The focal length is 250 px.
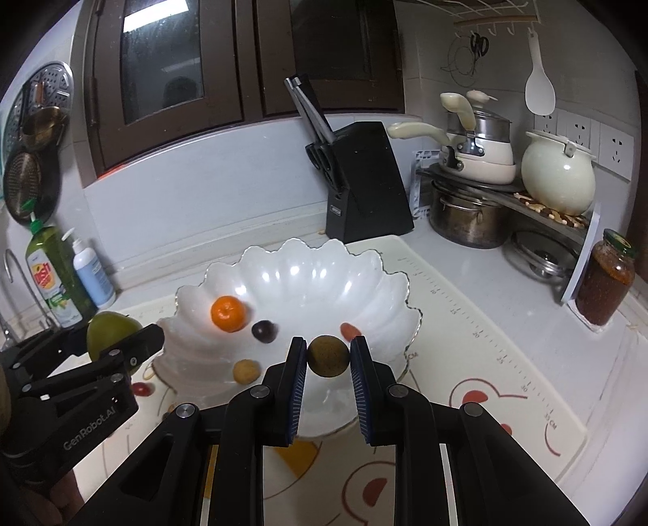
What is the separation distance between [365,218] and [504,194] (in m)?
0.272

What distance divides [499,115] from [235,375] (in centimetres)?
60.7

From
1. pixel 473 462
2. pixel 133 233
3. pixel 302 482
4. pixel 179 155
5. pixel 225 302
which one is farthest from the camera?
pixel 133 233

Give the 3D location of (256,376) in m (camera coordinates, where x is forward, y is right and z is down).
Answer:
(0.242, -0.074, 0.103)

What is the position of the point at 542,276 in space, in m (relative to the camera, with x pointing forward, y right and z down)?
(0.350, 0.414, -0.003)

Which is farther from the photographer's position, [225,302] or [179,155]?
[179,155]

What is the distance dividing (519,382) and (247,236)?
526 mm

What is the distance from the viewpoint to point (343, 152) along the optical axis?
0.366 meters

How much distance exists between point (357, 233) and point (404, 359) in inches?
12.15

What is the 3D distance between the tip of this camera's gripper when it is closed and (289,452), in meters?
0.142

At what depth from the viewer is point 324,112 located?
1.587 feet

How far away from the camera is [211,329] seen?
299 mm

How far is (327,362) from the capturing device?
0.116 meters

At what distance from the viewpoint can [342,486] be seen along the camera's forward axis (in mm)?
158

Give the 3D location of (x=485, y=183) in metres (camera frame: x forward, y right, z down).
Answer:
(0.382, 0.302, -0.182)

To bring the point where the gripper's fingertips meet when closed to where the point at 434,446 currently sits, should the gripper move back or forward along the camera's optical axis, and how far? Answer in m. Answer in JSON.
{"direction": "back", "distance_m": 0.081}

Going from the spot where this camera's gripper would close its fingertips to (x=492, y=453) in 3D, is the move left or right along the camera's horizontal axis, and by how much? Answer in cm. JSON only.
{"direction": "right", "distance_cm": 4.4}

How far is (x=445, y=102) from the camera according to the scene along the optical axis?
0.827ft

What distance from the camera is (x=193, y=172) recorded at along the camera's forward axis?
1.305 feet

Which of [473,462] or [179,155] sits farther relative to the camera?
[179,155]

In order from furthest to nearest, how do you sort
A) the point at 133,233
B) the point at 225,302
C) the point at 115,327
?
the point at 133,233 > the point at 225,302 > the point at 115,327

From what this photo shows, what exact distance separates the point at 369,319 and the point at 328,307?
0.206ft

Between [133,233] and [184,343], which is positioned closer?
[184,343]

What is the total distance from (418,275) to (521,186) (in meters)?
0.300

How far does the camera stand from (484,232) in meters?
0.422

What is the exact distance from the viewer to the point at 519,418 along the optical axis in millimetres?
173

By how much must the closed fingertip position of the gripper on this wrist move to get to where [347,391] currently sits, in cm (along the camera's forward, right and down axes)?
(9.4, 1.8, 7.3)
